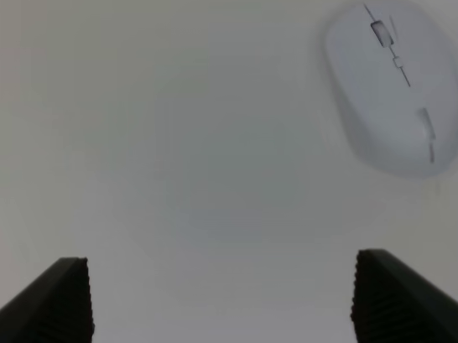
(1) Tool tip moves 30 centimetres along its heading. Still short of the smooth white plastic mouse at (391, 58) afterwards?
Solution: No
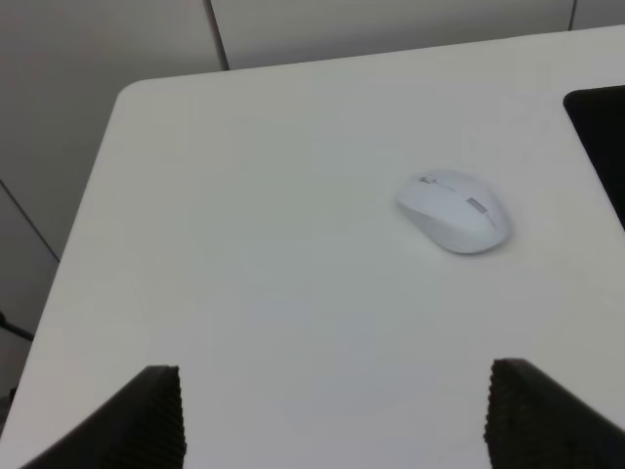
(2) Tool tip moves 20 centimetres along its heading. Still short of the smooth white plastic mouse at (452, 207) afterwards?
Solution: Yes
